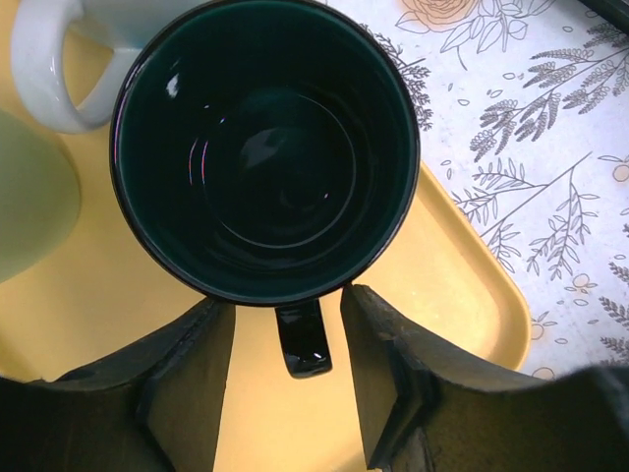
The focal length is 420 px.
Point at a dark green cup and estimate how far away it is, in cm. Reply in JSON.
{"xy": [265, 159], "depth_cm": 15.6}
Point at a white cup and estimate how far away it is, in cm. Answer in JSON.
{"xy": [120, 24], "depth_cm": 15.6}
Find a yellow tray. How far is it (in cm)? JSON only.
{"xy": [97, 295], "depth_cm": 21.0}
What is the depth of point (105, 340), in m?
0.21
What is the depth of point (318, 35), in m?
0.12
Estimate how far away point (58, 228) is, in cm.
18.7
